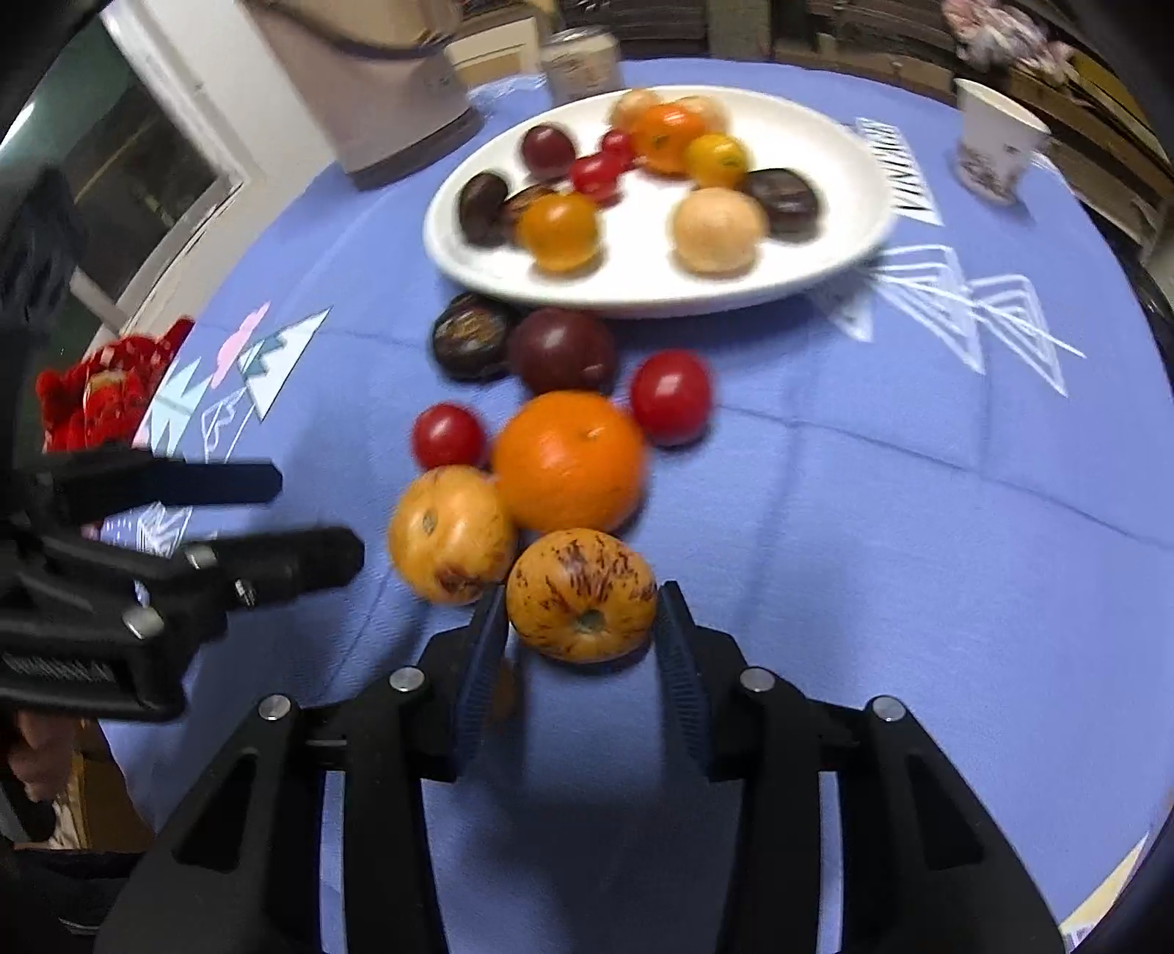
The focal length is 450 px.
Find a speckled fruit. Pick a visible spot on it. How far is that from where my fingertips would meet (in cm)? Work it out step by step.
Where the fingertips would meet: pixel (583, 607), depth ≈ 12.9 cm
Speckled fruit: pixel (580, 593), depth ≈ 10.6 cm
Forward = object depth - fingertip depth = 10.6 - 12.9 = -2.3 cm
Right of the fingertips ≈ -0.1 cm
Down from the fingertips ≈ -1.0 cm
Distance = √(forward² + right² + down²) = √((-2.3)² + (-0.1)² + (-1.0)²) = 2.5 cm
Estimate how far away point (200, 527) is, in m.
0.22
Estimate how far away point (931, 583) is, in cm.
11.6
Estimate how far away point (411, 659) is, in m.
0.15
